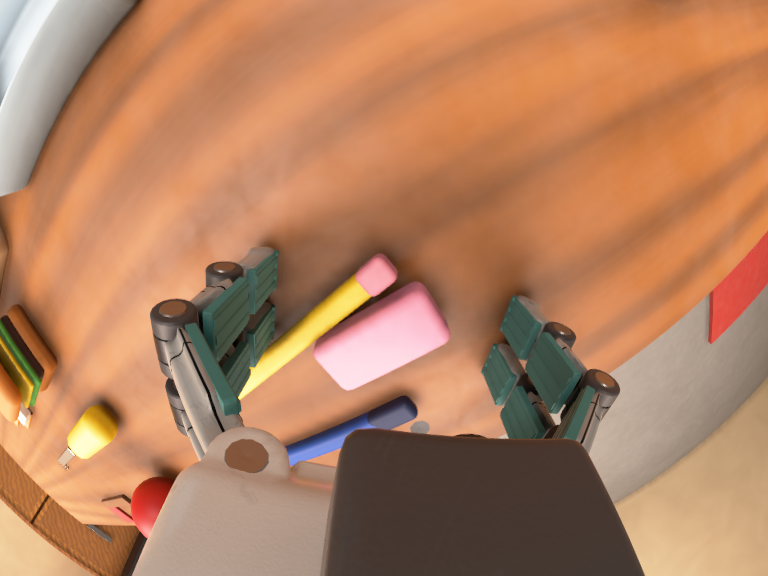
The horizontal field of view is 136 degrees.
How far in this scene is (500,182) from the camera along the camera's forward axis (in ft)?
0.418

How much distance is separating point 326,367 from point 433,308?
2.21 inches

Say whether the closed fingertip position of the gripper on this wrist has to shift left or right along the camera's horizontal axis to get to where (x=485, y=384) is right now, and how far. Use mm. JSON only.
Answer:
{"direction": "right", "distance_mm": 55}

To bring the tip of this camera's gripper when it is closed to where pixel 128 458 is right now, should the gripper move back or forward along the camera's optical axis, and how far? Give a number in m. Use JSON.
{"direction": "forward", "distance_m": 0.079}

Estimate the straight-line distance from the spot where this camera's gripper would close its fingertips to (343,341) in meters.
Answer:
0.024

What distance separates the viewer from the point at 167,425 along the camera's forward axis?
0.643 ft

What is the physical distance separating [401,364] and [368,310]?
2.9 cm

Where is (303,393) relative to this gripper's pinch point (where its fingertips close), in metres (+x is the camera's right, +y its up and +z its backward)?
(-0.049, -0.044, -0.026)

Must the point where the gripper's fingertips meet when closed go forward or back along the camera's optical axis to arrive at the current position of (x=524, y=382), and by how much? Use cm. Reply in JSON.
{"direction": "back", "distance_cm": 1.9}

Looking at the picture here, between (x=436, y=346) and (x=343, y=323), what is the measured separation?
4.4cm

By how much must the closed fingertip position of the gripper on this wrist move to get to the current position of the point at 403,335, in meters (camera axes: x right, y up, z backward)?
(0.006, -0.004, 0.012)

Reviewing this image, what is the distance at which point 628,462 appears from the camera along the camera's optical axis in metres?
1.510

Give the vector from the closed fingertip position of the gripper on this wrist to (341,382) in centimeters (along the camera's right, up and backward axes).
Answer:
(-2.3, -2.9, 0.1)

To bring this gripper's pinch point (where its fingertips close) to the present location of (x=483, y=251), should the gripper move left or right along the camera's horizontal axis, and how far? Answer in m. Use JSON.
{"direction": "right", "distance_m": 0.042}

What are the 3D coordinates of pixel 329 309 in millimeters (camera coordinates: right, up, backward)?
(-24, -9, -140)

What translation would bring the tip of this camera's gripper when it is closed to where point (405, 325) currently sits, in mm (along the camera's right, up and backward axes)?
(6, 0, 14)

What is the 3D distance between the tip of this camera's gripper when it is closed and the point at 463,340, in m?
0.040

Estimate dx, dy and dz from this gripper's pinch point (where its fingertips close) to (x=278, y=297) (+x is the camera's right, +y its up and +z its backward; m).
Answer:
(-0.054, 0.012, -0.001)

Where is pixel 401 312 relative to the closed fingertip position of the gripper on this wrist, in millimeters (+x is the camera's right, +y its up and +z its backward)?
(4, 6, 16)

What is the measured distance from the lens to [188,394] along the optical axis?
6.1 cm
